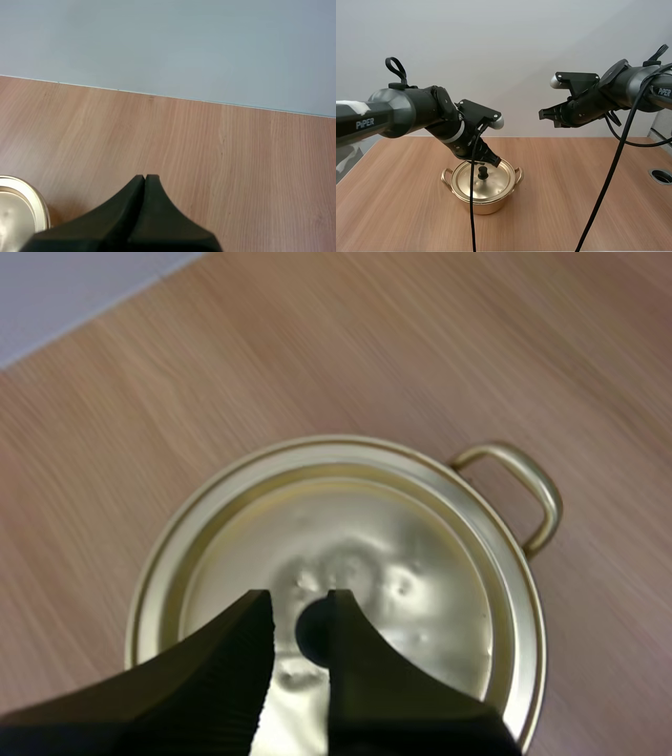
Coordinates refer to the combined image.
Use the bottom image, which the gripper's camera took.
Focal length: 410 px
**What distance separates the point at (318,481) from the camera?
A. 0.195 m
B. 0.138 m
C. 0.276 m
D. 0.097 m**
A

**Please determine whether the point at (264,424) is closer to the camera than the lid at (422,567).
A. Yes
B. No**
B

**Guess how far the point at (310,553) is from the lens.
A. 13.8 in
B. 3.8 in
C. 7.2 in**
C

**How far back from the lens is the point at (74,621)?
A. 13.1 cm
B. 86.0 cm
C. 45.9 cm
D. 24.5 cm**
D

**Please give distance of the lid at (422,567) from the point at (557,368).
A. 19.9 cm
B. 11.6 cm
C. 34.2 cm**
A

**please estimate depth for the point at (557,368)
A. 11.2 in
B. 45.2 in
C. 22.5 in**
A

